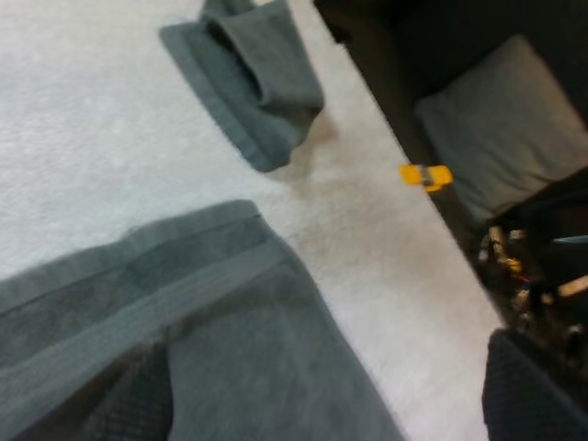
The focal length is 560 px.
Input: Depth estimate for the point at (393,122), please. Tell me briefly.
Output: Somewhere near 123.3 cm.
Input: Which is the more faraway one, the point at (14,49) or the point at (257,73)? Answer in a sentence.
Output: It's the point at (257,73).
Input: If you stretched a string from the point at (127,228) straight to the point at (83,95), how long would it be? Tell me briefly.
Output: Just about 11.2 cm.
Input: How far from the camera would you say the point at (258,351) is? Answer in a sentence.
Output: I'd estimate 42.5 cm.
